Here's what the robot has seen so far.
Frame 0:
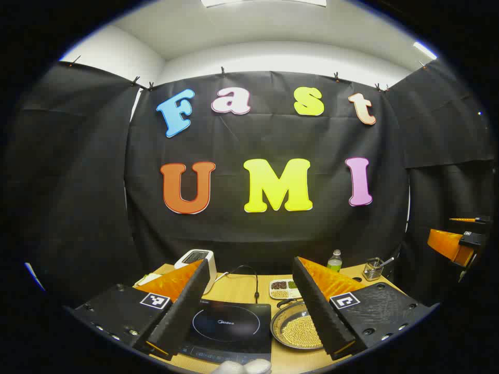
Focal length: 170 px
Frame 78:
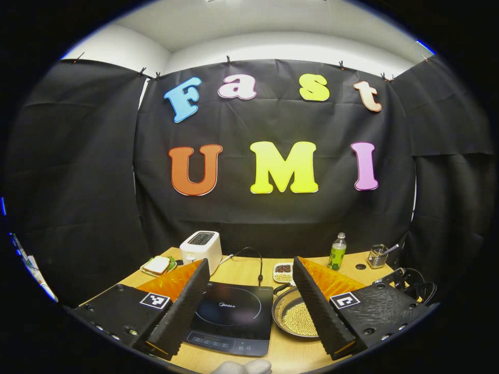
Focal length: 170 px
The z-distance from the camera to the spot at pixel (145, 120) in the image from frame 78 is 87.5 centimetres.
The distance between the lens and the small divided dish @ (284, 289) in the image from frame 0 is 56.1 centimetres.
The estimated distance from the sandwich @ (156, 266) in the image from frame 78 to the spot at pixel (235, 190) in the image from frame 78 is 55.8 centimetres.
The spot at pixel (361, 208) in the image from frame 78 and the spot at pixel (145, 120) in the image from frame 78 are 148.1 centimetres apart.
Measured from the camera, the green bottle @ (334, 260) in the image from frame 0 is 53.0 centimetres away.
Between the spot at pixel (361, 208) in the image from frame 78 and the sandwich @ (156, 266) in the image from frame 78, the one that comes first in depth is the sandwich @ (156, 266) in the image from frame 78.
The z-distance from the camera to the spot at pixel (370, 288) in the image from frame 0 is 6.1 centimetres.
